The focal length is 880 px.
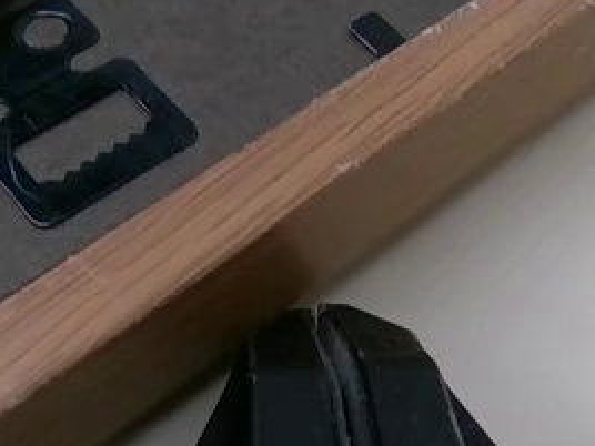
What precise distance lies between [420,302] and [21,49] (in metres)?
0.06

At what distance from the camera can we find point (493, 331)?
11.3 cm

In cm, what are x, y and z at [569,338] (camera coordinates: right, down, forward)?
(3.4, 1.5, 11.3)

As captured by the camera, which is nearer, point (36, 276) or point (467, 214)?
point (36, 276)

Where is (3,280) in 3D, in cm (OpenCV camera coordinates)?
(-2.8, 0.6, 8.2)

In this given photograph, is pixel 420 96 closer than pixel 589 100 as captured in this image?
Yes

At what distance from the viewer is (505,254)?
120mm

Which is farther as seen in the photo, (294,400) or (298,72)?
(298,72)

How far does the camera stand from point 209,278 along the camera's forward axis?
0.08 m

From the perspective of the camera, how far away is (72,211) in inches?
3.48

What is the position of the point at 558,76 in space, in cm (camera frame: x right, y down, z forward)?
(3.2, -1.8, 11.3)

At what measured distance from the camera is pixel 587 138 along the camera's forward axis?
5.25 inches

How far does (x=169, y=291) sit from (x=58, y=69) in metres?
0.04

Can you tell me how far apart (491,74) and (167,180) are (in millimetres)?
38

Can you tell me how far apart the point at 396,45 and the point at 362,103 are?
0.01m

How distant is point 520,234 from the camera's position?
0.12 meters

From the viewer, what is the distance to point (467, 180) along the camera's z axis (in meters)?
0.13

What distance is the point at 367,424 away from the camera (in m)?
0.07

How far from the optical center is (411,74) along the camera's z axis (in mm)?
98
